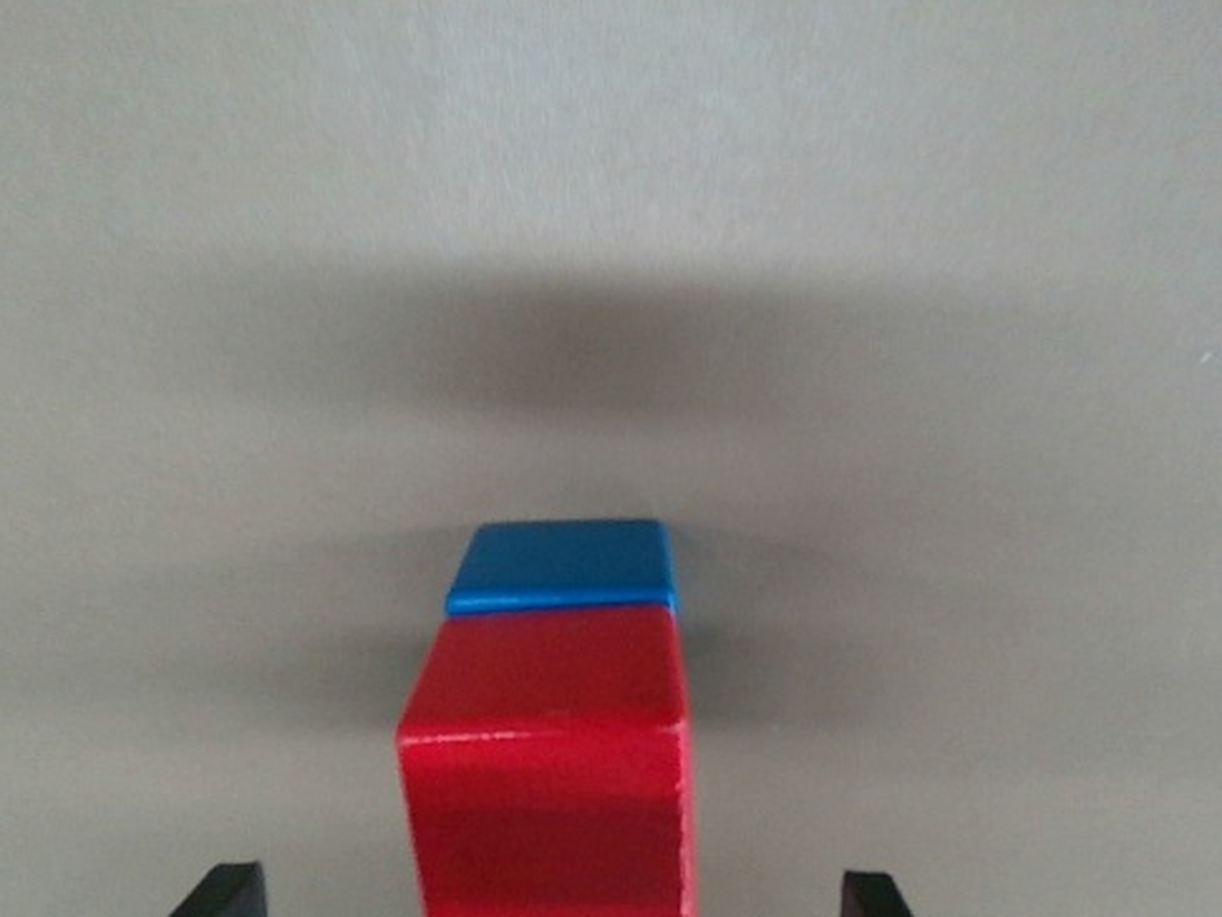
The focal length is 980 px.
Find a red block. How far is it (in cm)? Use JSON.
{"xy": [550, 782], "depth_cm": 16.2}
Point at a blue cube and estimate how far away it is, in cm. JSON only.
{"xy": [560, 568], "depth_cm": 21.9}
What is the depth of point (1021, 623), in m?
0.260
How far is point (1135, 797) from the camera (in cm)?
27.8
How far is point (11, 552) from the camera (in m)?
0.250
